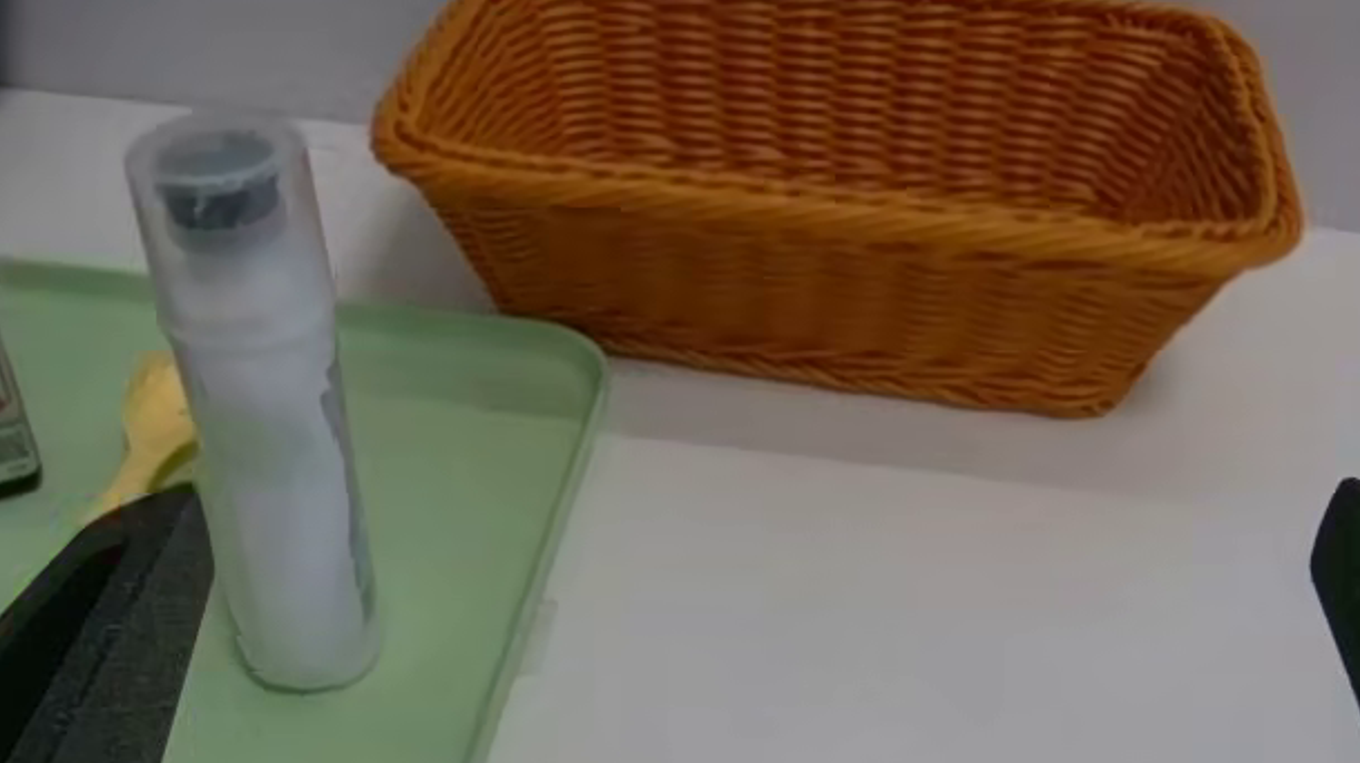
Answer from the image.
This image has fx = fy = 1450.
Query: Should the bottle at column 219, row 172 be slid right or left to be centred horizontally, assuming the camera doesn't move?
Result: right
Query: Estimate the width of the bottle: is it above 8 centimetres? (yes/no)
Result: no
